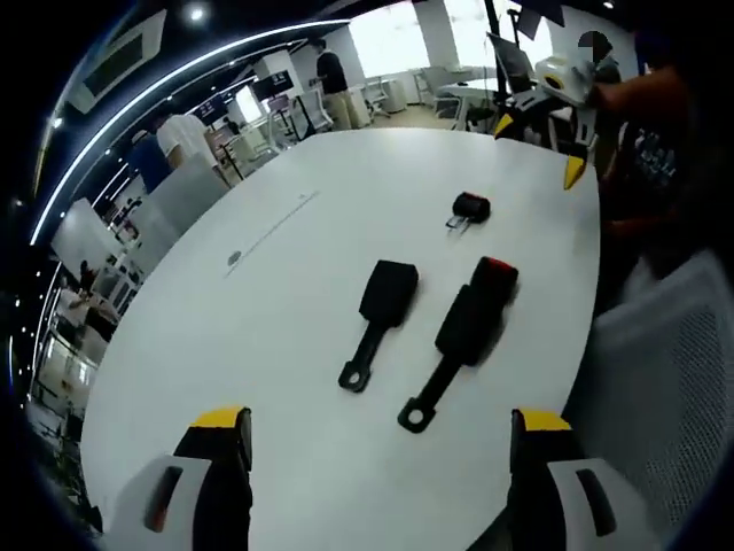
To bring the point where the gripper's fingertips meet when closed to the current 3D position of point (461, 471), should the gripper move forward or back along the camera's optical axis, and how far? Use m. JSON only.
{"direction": "forward", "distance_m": 0.050}

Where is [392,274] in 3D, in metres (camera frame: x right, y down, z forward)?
(0.017, -0.022, 0.274)

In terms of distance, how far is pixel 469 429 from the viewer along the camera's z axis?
187mm

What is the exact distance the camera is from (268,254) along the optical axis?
0.42 metres

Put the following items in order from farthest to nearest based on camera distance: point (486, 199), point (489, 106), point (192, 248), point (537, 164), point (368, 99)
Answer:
point (368, 99) > point (489, 106) > point (192, 248) > point (537, 164) > point (486, 199)

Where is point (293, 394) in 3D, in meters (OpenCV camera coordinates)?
(-0.097, 0.114, 0.249)

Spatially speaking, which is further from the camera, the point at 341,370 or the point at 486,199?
the point at 486,199

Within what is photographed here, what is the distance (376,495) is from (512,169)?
58.1 cm

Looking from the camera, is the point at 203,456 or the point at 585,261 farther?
the point at 585,261

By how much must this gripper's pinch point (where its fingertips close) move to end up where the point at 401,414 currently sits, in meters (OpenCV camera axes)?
(0.019, 0.055, 0.094)

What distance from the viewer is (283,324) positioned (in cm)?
31.2

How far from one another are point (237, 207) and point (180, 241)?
0.32 metres

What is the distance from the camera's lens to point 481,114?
65.12 inches

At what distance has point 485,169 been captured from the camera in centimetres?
42.1

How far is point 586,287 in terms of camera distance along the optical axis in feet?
0.74

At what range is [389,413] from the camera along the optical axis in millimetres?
215

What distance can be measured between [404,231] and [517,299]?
0.19m

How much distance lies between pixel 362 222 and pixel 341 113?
306.5 cm

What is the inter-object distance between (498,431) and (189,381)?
1.439 feet

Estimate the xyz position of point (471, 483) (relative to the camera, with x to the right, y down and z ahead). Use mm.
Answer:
(83, 168, 155)

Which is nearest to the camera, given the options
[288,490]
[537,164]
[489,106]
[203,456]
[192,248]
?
[203,456]

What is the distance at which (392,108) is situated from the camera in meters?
3.40

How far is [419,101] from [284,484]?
5.17 meters

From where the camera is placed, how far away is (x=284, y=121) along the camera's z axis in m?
2.38

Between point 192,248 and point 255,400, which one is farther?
point 192,248

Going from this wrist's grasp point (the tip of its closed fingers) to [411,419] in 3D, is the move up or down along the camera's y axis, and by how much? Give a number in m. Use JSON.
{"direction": "down", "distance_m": 0.059}

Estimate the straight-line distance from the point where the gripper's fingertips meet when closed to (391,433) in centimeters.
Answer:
11.4
